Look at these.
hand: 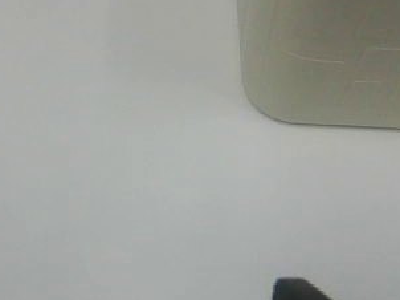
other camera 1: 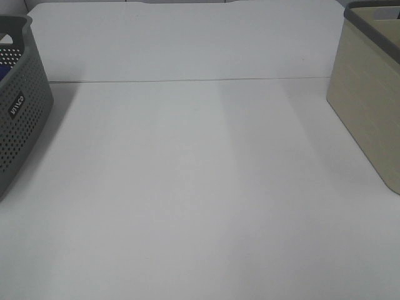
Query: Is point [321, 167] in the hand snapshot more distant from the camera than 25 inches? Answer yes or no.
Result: No
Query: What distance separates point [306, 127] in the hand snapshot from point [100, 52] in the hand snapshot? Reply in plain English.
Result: The vector from point [306, 127] in the hand snapshot to point [100, 52] in the hand snapshot has a length of 5.6 inches.
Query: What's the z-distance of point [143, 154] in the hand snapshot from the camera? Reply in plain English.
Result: By my estimate, point [143, 154] in the hand snapshot is 15.5 inches from the camera.
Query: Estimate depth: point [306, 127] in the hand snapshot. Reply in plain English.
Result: From the lens, point [306, 127] in the hand snapshot is about 16.5 inches away.
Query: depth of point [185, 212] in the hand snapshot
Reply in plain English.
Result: The estimated depth of point [185, 212] in the hand snapshot from the camera is 14.8 inches.
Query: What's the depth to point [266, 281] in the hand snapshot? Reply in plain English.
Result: From the lens, point [266, 281] in the hand snapshot is about 14.1 inches away.
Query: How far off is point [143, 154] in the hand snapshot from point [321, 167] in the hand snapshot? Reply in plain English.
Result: The vector from point [321, 167] in the hand snapshot to point [143, 154] in the hand snapshot has a length of 4.1 inches.
